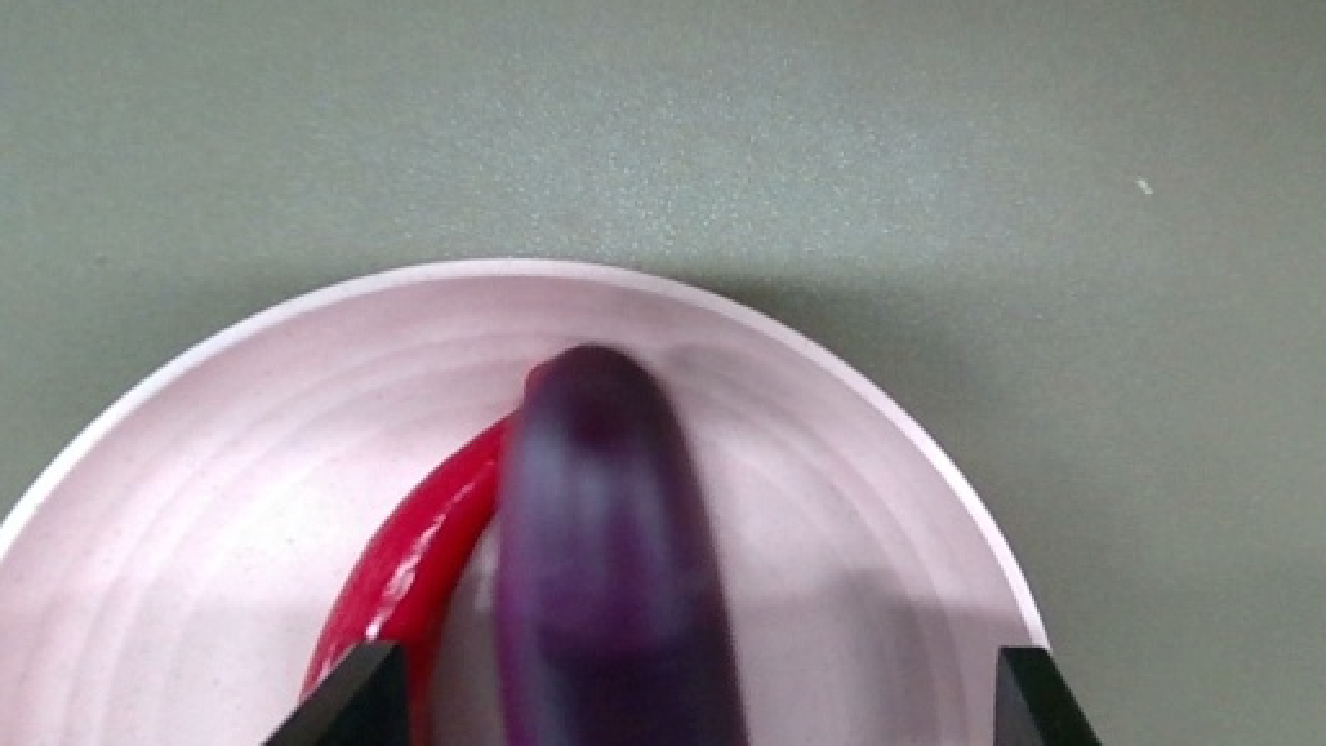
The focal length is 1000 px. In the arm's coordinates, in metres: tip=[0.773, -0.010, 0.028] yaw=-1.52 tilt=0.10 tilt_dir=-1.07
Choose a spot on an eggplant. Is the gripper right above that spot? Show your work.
Eggplant: pixel (620, 636)
Going straight down, the gripper lands at: (706, 664)
Error right in the picture ≈ -0.014 m
Error up in the picture ≈ 0.008 m
Picture right, in the arm's axes = (cos(yaw), sin(yaw)) = (cos(-1.52), sin(-1.52)) = (0.051, -0.999)
Picture up, in the arm's axes = (-sin(yaw), cos(yaw)) = (0.999, 0.051)
Move = error right × picture right + error up × picture up = -0.014 × (0.051, -0.999) + 0.008 × (0.999, 0.051) = (0.007, 0.014) m
New position = tip + move = (0.773, -0.010) + (0.007, 0.014) = (0.780, 0.004) m
Length of the move = √(0.007² + 0.014²) = 0.016 m
Lined up (within 0.02 m)? 0.016 < 0.02, so yes
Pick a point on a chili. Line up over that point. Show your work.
Chili: pixel (414, 564)
Going straight down, the gripper lands at: (706, 664)
Error right in the picture ≈ -0.051 m
Error up in the picture ≈ 0.014 m
Picture right, in the arm's axes = (cos(yaw), sin(yaw)) = (cos(-1.52), sin(-1.52)) = (0.051, -0.999)
Picture up, in the arm's axes = (-sin(yaw), cos(yaw)) = (0.999, 0.051)
Move = error right × picture right + error up × picture up = -0.051 × (0.051, -0.999) + 0.014 × (0.999, 0.051) = (0.011, 0.052) m
New position = tip + move = (0.773, -0.010) + (0.011, 0.052) = (0.784, 0.042) m
Length of the move = √(0.011² + 0.052²) = 0.053 m
Already lined up (within 0.02 m)? 0.053 ≥ 0.02, so no
